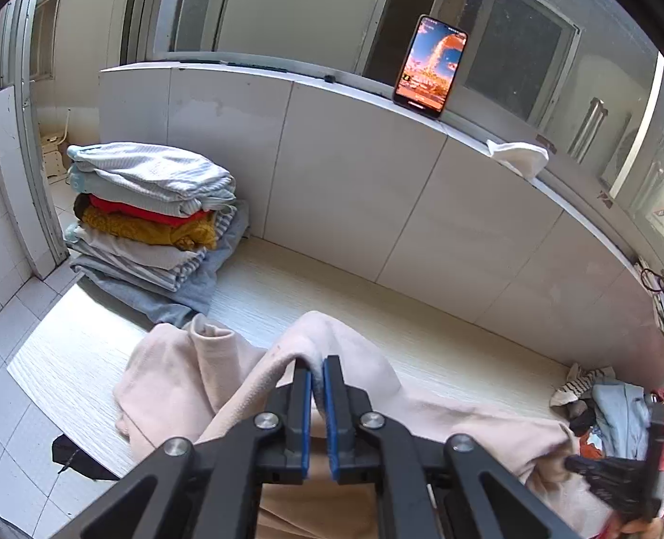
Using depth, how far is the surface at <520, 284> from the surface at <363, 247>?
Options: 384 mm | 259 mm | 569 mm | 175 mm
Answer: 259 mm
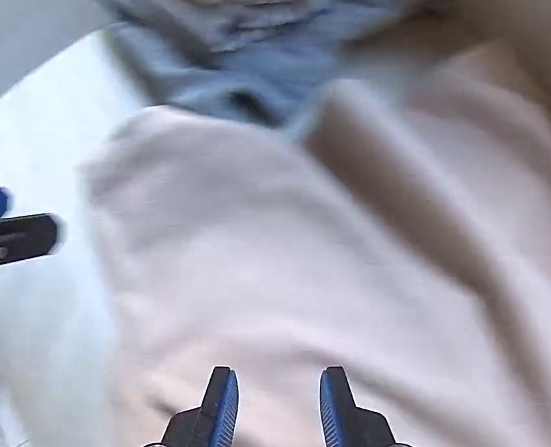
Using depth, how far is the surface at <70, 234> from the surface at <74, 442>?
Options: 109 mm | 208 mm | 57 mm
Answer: 109 mm
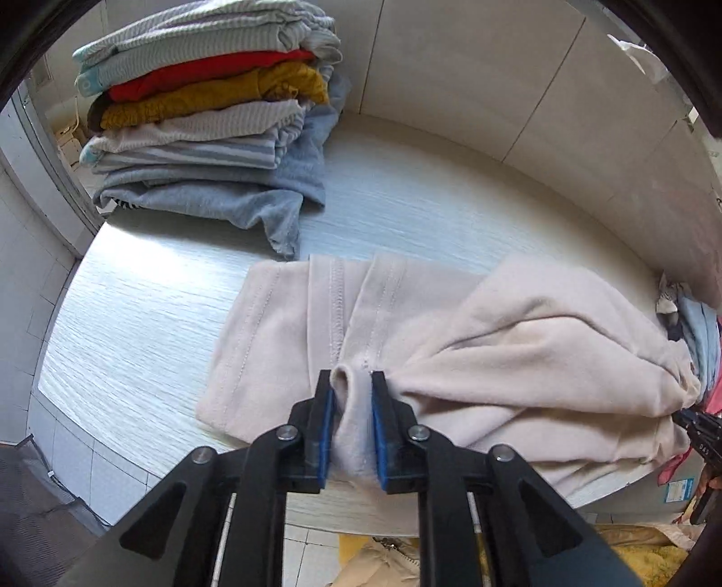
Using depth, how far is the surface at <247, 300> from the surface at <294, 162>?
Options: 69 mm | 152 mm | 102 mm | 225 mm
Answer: 102 mm
